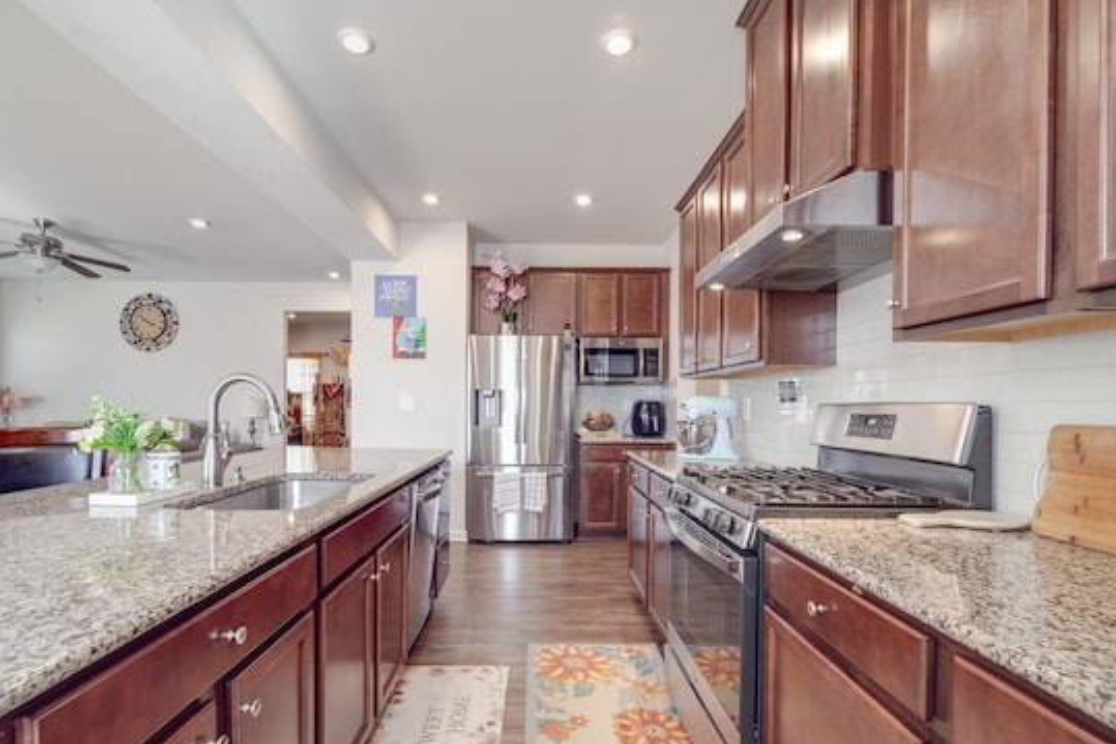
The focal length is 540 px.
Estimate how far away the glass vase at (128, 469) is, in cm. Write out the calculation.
Opposite edges: (126, 451), (126, 493)
Physical size ≈ 11.2 cm
Size in pixels = 493 − 451 = 42 px
Distance from the camera = focal length × physical size / size in pixels = 540 × 11.2 / 42 = 144.0 cm
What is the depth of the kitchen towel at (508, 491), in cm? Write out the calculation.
Opposite edges: (507, 469), (507, 512)
Physical size ≈ 34.1 cm
Size in pixels = 512 − 469 = 43 px
Distance from the camera = focal length × physical size / size in pixels = 540 × 34.1 / 43 = 428.2 cm
